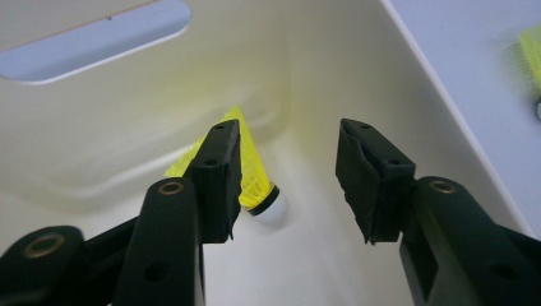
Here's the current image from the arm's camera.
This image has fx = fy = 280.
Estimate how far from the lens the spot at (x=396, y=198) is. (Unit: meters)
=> about 0.079 m
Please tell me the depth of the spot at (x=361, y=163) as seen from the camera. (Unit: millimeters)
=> about 87 mm
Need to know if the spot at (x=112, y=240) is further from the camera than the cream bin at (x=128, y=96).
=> no
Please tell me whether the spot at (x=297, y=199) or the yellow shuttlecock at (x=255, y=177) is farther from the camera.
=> the spot at (x=297, y=199)
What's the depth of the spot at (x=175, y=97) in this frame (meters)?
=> about 0.181 m
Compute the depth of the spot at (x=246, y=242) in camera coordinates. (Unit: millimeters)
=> about 202 mm
